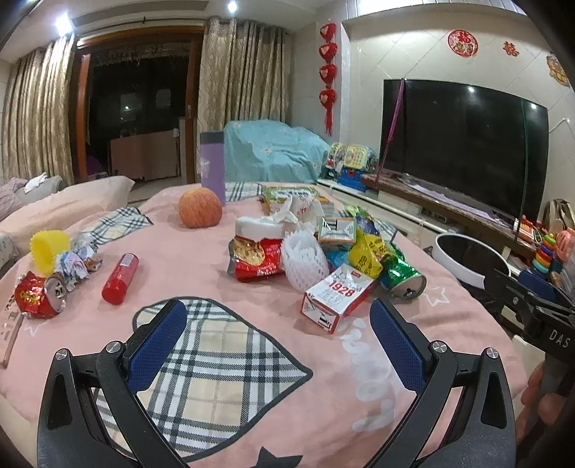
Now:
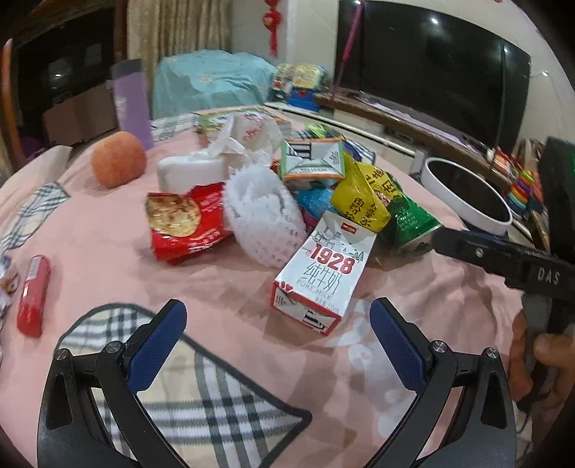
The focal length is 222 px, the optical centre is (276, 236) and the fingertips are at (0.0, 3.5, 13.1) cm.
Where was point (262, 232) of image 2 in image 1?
[302, 269]
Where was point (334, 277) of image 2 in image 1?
[340, 297]
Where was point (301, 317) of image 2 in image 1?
[317, 319]
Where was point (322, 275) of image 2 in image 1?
[333, 295]
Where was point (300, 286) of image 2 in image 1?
[319, 297]
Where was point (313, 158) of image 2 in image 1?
[337, 229]
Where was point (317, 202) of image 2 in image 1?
[339, 258]
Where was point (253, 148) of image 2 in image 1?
[303, 220]
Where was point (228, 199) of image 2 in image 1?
[284, 248]
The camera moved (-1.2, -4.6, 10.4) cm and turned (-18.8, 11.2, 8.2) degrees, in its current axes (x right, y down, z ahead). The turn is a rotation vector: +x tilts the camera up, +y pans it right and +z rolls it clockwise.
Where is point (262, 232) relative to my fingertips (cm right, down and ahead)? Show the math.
In image 1: (302, 269)
Lens distortion: small
With the camera's turn undone = (302, 269) rotated by (18.8, -11.2, -8.2) degrees = (257, 195)
Parallax in y = 195 - 232 = -37 px
Pixels from centre = 195 - 236 = -41 px
Depth = (focal length * move down - pixels from centre * move ahead) / parallax = (222 * (-4.6) - (-41) * 10.4) / (-37) = (-1021.2 - (-426.4)) / (-37) = -594.8 / (-37) = 16.1 cm
Right of the camera = (x - centre x) * depth / focal length = (262 - 276) * 16.1 / 222 = -1.0 cm
Down from the camera = (y - centre y) * depth / focal length = (232 - 236) * 16.1 / 222 = -0.3 cm
Offset = (right, down, depth) - fingertips = (-1.0, -0.3, 16.1) - (0.0, 3.5, 13.1) = (-1.0, -3.8, 3.0) cm
Would the fingertips close on that exact spot? no
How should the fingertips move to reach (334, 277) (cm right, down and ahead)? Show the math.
In image 1: (340, 297)
Lens distortion: small
With the camera's turn undone = (340, 297) rotated by (18.8, -11.2, -8.2) degrees = (296, 216)
Parallax in y = 216 - 277 = -61 px
Pixels from centre = 216 - 236 = -20 px
Depth = (focal length * move down - pixels from centre * move ahead) / parallax = (222 * (-4.6) - (-20) * 10.4) / (-61) = (-1021.2 - (-208)) / (-61) = -813.2 / (-61) = 13.3 cm
Right of the camera = (x - centre x) * depth / focal length = (334 - 276) * 13.3 / 222 = 3.5 cm
Down from the camera = (y - centre y) * depth / focal length = (277 - 236) * 13.3 / 222 = 2.5 cm
Offset = (right, down, depth) - fingertips = (3.5, 2.5, 13.3) - (0.0, 3.5, 13.1) = (3.5, -1.0, 0.2) cm
Would the fingertips close on that exact spot? maybe
